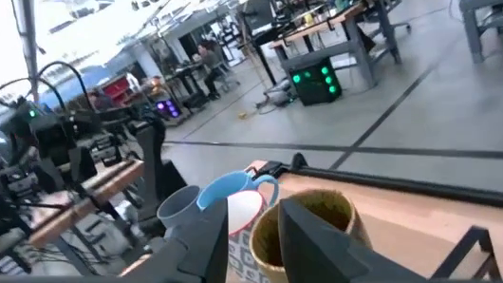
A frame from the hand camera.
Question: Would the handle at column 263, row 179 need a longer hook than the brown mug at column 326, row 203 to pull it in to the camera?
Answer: yes

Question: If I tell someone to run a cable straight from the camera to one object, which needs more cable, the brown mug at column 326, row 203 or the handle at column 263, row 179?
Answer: the handle

